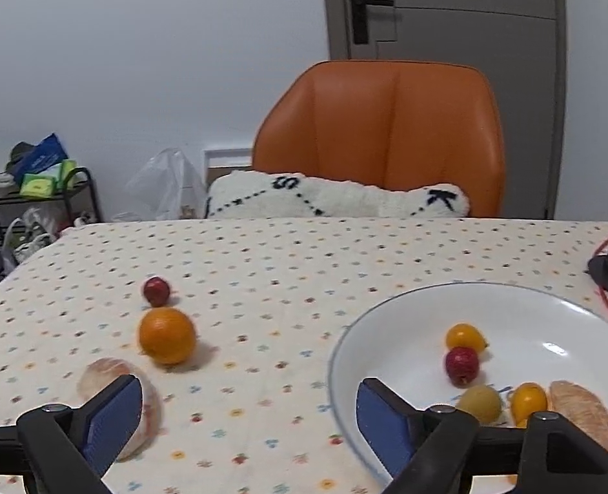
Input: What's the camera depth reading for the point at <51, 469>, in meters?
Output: 0.06
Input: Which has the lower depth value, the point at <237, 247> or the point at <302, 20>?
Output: point at <237, 247>
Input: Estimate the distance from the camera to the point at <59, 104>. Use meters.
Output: 1.77
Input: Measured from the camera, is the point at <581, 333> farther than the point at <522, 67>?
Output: No.
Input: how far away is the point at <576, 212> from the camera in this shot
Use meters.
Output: 1.55
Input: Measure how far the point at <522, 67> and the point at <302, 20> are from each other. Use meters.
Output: 0.82
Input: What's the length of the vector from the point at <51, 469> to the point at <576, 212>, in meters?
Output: 1.82
